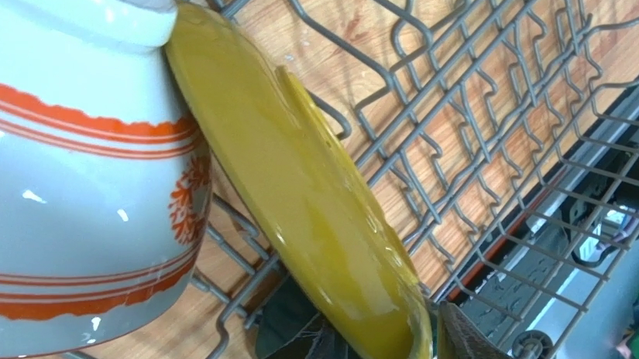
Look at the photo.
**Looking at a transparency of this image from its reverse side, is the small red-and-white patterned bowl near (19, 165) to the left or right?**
right

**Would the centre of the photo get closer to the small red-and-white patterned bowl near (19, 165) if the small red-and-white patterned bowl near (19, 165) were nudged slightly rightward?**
yes

